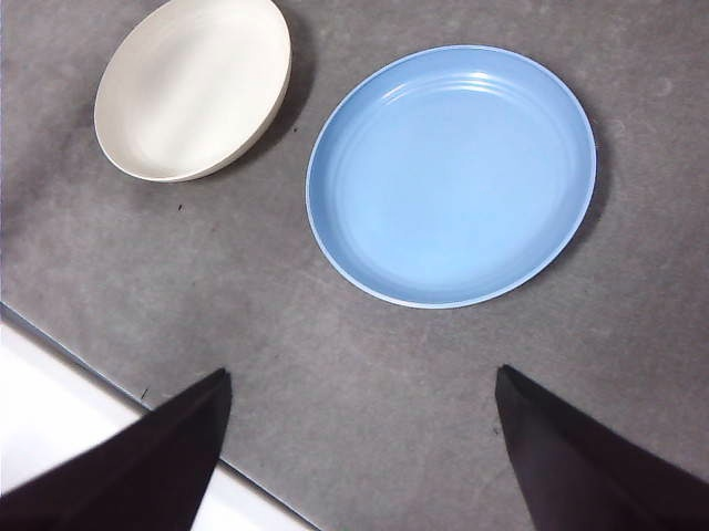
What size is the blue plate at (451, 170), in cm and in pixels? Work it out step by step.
Real size ≈ 19.9 cm
Opposite edges: (318, 243), (583, 110)
Size in the image = √((583 - 318)² + (243 - 110)²) = 297 px
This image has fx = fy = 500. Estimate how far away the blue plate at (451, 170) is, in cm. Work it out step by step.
Distance from the camera = focal length · real size / size in the image = 500 · 19.9 / 297 = 33.5 cm
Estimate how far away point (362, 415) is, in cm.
34.1
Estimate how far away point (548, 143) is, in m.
0.352
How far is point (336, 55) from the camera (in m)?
0.439
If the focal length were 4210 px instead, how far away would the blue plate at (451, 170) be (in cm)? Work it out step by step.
Distance from the camera = focal length · real size / size in the image = 4210 · 19.9 / 297 = 282.1 cm
